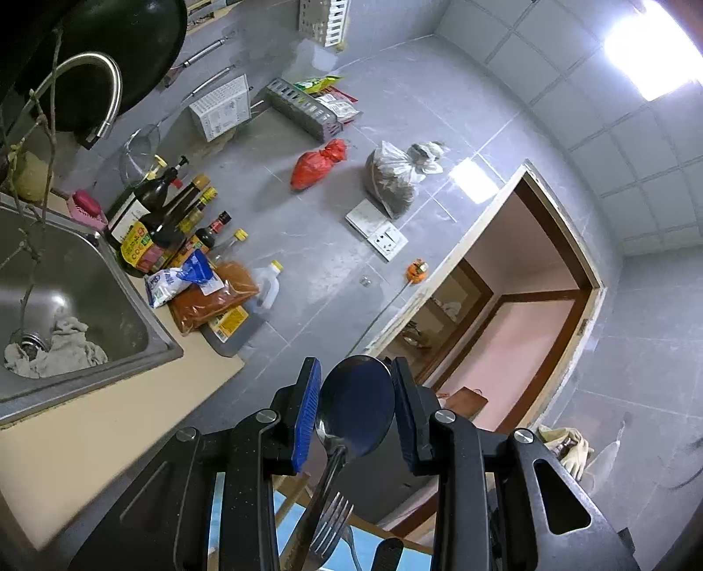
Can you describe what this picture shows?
A tilted view of a kitchen with grey tiled walls, a metal sink, a group of bottles and packets on a counter, and a black gripper in front holding a spoon.
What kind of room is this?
It looks like a kitchen with grey tiled walls.
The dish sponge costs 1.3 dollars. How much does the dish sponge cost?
The dish sponge costs 1.3 dollars.
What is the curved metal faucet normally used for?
It is used to supply running water for washing and rinsing.
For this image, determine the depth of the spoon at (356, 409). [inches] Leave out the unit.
4.1
